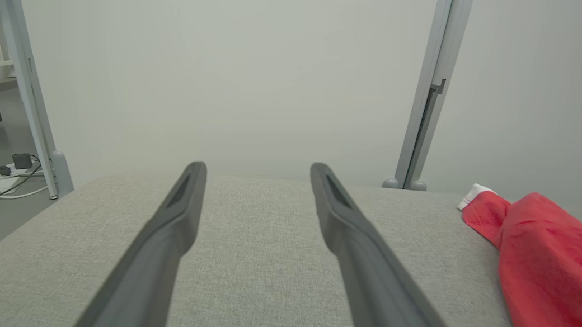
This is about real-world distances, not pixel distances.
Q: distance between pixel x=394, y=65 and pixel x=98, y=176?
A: Roughly 87.8 centimeters
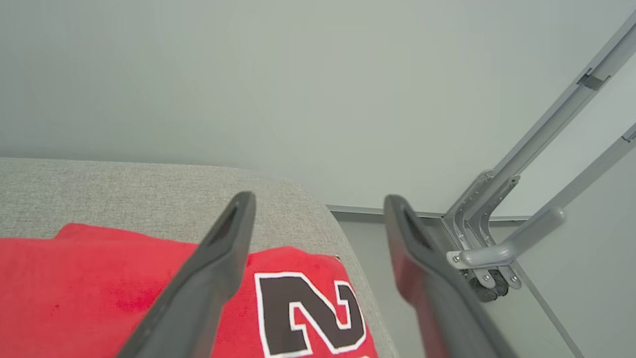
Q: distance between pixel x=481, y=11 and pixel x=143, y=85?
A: Roughly 51.9 centimeters
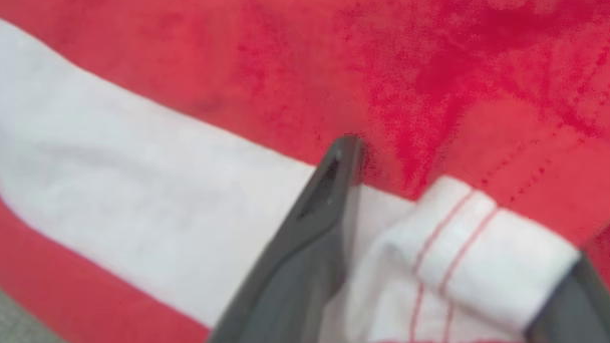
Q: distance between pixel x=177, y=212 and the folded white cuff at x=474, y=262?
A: Roughly 6.3 centimeters
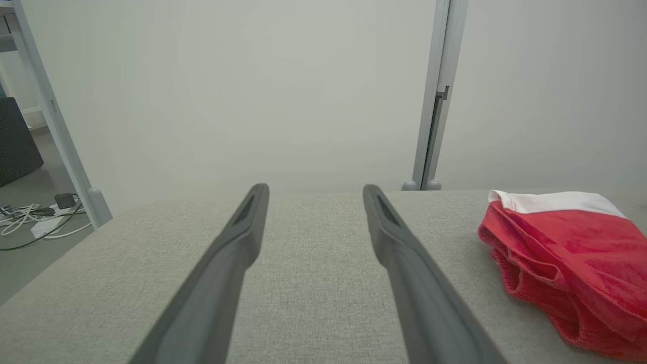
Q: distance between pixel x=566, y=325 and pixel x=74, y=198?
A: Roughly 160.9 centimeters
